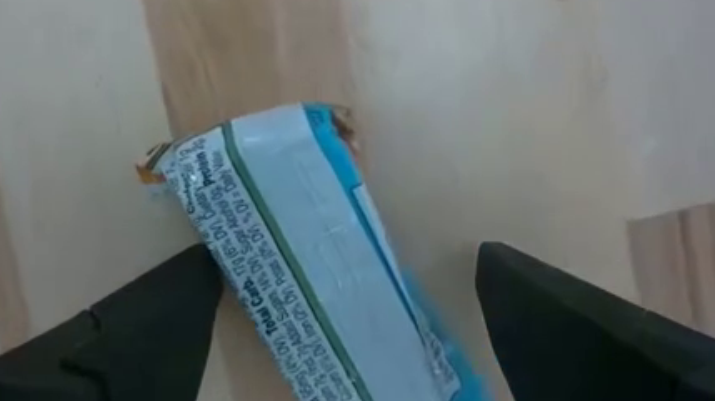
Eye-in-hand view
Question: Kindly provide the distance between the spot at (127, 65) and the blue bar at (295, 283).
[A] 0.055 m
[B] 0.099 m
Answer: [A] 0.055 m

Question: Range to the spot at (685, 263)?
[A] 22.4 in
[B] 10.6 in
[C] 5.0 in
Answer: [C] 5.0 in

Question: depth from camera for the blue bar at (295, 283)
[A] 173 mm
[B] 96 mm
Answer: [B] 96 mm

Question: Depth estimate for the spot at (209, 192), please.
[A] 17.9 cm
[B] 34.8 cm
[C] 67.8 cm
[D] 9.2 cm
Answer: [D] 9.2 cm

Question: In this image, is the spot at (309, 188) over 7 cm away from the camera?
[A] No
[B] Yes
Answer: [B] Yes

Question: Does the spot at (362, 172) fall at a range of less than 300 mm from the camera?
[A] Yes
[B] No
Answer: [A] Yes

